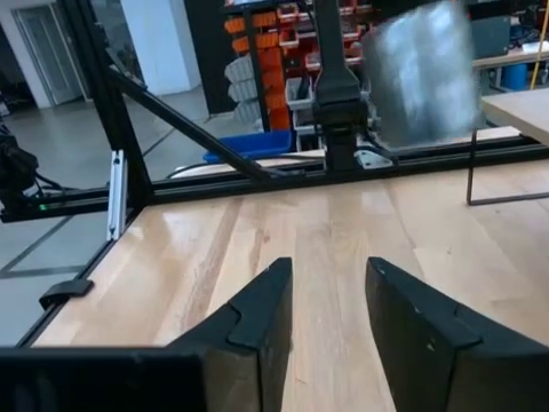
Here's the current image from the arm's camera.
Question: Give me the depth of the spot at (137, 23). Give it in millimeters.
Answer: 4405 millimeters.

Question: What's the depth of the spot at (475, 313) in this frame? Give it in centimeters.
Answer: 6.8 centimeters.

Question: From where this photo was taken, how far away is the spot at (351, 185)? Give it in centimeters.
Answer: 61.4 centimeters.

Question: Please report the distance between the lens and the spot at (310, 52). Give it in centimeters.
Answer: 228.8 centimeters.

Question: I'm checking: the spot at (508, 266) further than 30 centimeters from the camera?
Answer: Yep.

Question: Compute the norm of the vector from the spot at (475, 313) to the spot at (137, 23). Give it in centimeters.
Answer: 512.0 centimeters.

